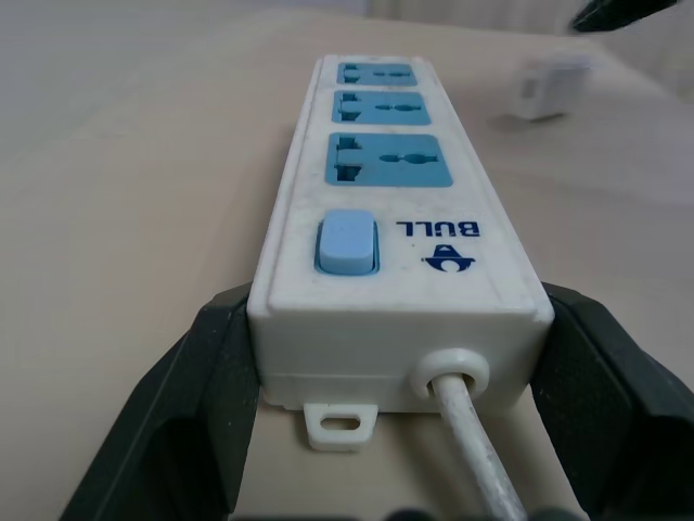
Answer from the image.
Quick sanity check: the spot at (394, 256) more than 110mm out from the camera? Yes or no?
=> no
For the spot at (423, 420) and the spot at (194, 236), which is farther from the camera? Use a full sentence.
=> Comparing the spot at (194, 236) and the spot at (423, 420), the more distant object is the spot at (194, 236).
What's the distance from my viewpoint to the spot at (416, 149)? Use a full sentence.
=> From where the picture was taken, the spot at (416, 149) is about 127mm away.
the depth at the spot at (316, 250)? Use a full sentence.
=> As far as I can tell, the spot at (316, 250) is 89mm from the camera.
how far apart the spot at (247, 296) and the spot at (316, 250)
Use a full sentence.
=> The actual distance between the spot at (247, 296) and the spot at (316, 250) is close to 17mm.
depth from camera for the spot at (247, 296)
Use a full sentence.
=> The distance between the lens and the spot at (247, 296) is 86mm.
